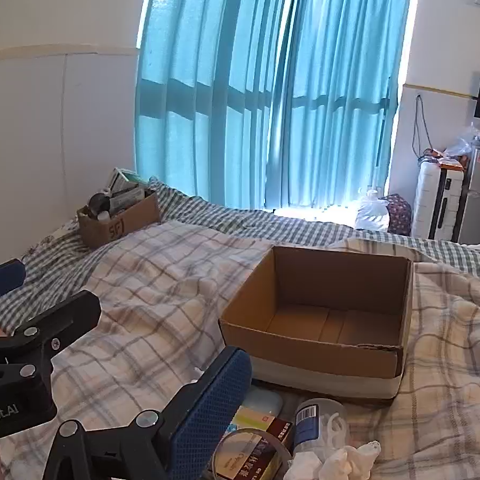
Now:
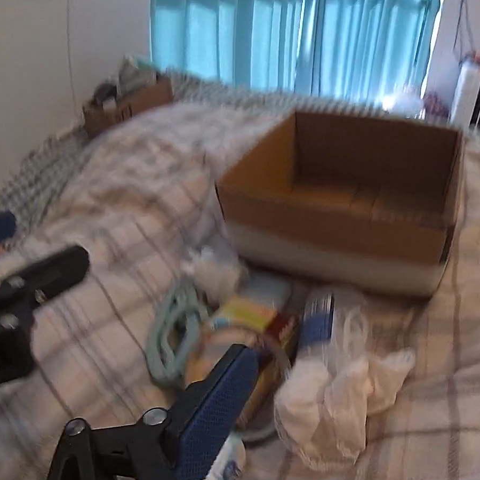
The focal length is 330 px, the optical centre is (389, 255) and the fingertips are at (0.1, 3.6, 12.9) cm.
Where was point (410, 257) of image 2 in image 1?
[373, 374]
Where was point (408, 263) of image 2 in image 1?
[372, 378]
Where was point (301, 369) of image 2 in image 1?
[299, 459]
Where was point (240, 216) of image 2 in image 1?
[239, 344]
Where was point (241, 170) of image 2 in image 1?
[236, 306]
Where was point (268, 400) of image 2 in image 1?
out of view
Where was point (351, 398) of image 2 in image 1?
[336, 475]
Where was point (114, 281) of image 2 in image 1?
[140, 393]
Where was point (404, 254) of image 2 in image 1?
[368, 371]
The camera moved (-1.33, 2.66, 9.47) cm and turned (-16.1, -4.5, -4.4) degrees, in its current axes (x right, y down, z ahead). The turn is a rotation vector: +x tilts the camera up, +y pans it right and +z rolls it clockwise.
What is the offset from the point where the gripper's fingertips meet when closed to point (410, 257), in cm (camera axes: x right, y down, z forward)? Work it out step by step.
In image 1: (373, 374)
Lens distortion: too large to triangulate
Estimated depth ~ 27.5 cm
Right of the camera = (x - centre x) * depth / focal length = (410 - 389) * 27.5 / 330 = 1.8 cm
Down from the camera = (y - centre y) * depth / focal length = (257 - 255) * 27.5 / 330 = 0.2 cm
From the fingertips = (right, down, depth) - fingertips = (1.8, 0.2, 27.5) - (0.1, 3.6, 12.9) = (1.7, -3.4, 14.6) cm
Between the fingers? no
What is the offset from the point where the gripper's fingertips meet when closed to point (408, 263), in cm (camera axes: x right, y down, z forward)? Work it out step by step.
In image 1: (372, 378)
Lens distortion: too large to triangulate
Estimated depth ~ 28.1 cm
Right of the camera = (x - centre x) * depth / focal length = (408 - 389) * 28.1 / 330 = 1.6 cm
Down from the camera = (y - centre y) * depth / focal length = (263 - 255) * 28.1 / 330 = 0.7 cm
From the fingertips = (right, down, depth) - fingertips = (1.6, 0.7, 28.1) - (0.1, 3.6, 12.9) = (1.5, -2.9, 15.2) cm
Between the fingers? no
